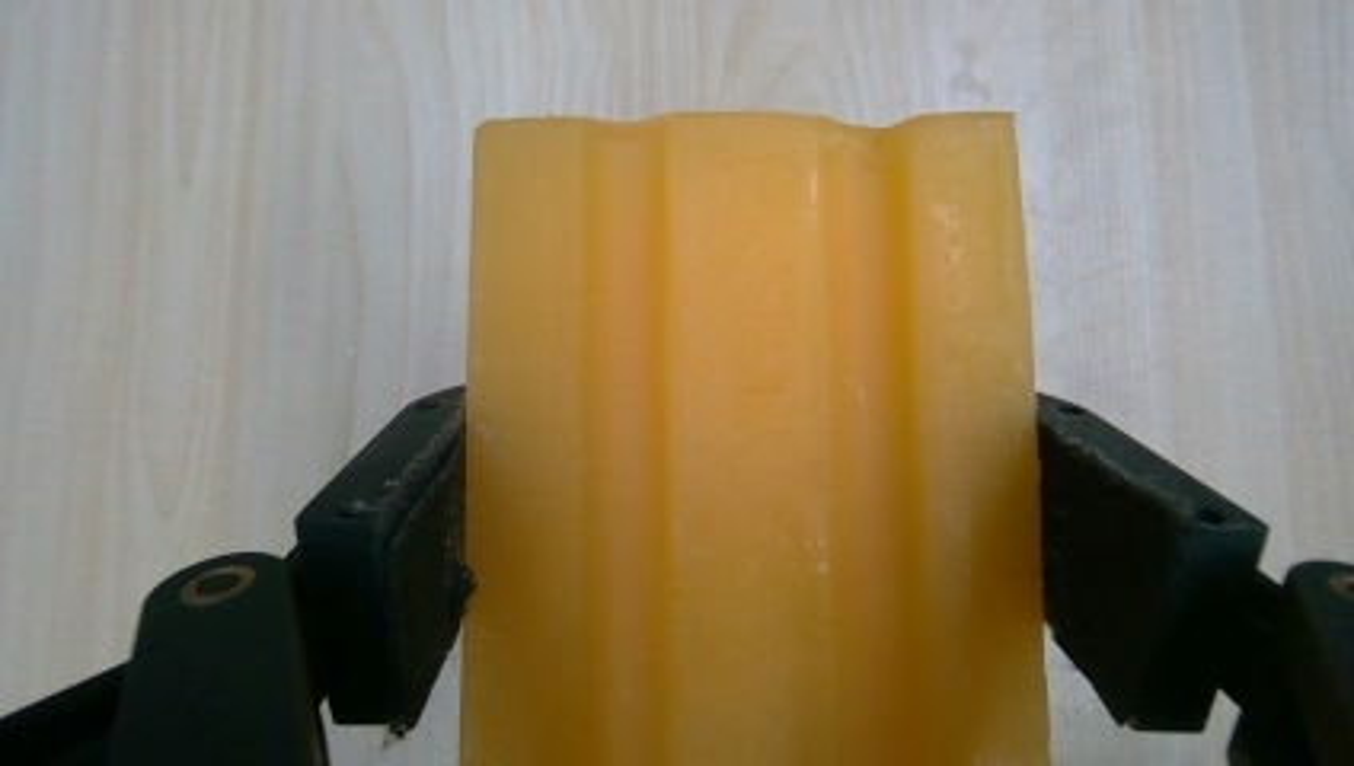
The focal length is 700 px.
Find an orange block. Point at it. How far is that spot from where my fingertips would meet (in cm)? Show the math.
Where the fingertips would meet: pixel (736, 429), depth ≈ 11.4 cm
Orange block: pixel (752, 445), depth ≈ 7.9 cm
Ahead = object depth − fingertip depth = 7.9 − 11.4 = -3.5 cm
Right of the fingertips ≈ -0.1 cm
Down from the fingertips ≈ 0.0 cm
Distance = √(ahead² + right² + down²) = √((-3.5)² + (-0.1)² + 0.0²) = 3.5 cm
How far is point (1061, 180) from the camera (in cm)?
19.9
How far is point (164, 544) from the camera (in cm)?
19.7
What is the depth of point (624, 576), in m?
0.078
